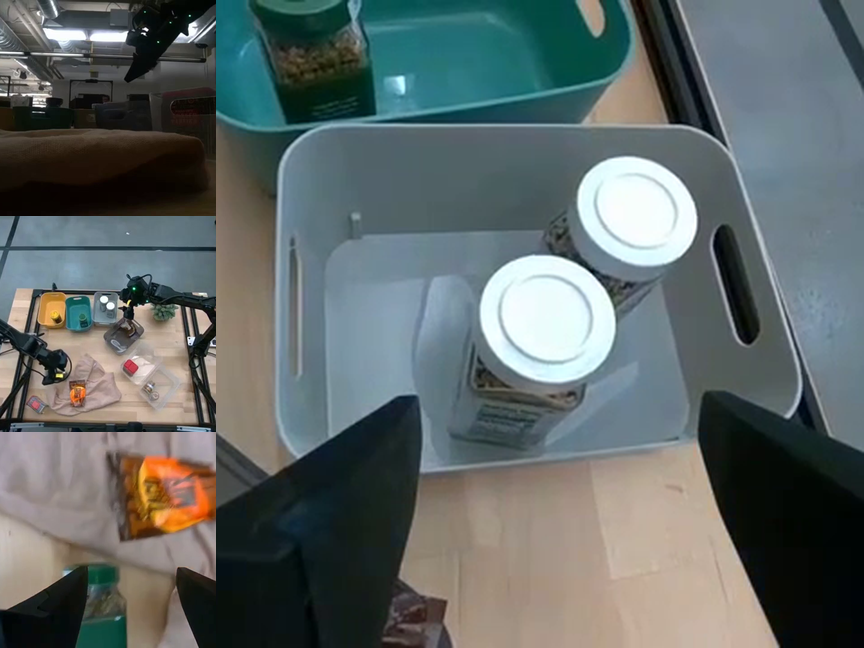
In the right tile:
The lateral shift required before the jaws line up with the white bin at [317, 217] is 3.7 inches to the left.
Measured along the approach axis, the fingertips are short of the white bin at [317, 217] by 6.5 inches.
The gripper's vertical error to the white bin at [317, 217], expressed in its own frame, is 0.3 inches up.
